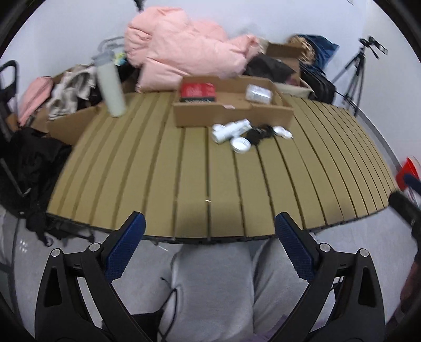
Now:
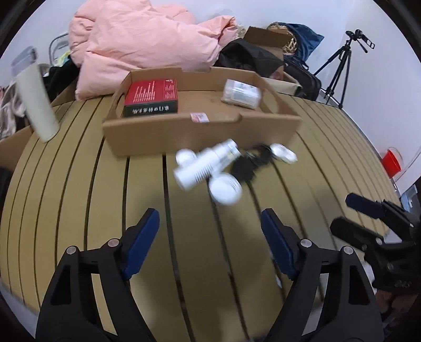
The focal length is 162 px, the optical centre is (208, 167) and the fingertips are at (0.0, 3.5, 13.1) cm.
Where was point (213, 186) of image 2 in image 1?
[233, 142]
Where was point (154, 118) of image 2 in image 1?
[202, 103]
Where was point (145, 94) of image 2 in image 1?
[194, 91]
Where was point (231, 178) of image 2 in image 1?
[245, 140]
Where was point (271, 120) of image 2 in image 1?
[271, 109]
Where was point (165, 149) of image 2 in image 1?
[206, 123]
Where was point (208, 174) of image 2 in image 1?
[231, 135]
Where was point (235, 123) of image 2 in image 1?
[249, 110]
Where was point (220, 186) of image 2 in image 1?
[238, 143]
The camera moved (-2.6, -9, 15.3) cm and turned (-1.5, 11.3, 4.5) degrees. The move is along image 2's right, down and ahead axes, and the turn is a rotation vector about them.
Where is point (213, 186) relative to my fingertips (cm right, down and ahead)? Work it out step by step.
In image 1: (233, 142)
Lens distortion: small
Corrected for the turn = (233, 142) rotated by (1.5, -11.3, -4.5) degrees = (199, 137)
Shift in y = 137 - 186 = -49 px
Pixels from centre = 137 - 167 = -30 px
Depth = (focal length × move down - pixels from centre × move ahead) / shift = (162 × (-9) - (-30) × 15.3) / (-49) = (-1458 - (-459)) / (-49) = -999 / (-49) = 20.4 cm
Right of the camera = (x - centre x) × depth / focal length = (213 - 208) × 20.4 / 162 = 0.6 cm
Down from the camera = (y - centre y) × depth / focal length = (186 - 167) × 20.4 / 162 = 2.4 cm
Offset = (right, down, depth) - fingertips = (0.6, 2.4, 20.4) - (0.0, 3.5, 13.1) = (0.6, -1.1, 7.3) cm
Between the fingers? no
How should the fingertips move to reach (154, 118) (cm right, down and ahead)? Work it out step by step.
In image 1: (202, 103)
Lens distortion: too large to triangulate
Depth ≈ 18.5 cm
Right of the camera ≈ -6.6 cm
Down from the camera ≈ -6.1 cm
Offset = (right, down, depth) - fingertips = (-6.6, -6.1, 18.5) - (0.0, 3.5, 13.1) = (-6.6, -9.6, 5.4) cm
Between the fingers? no
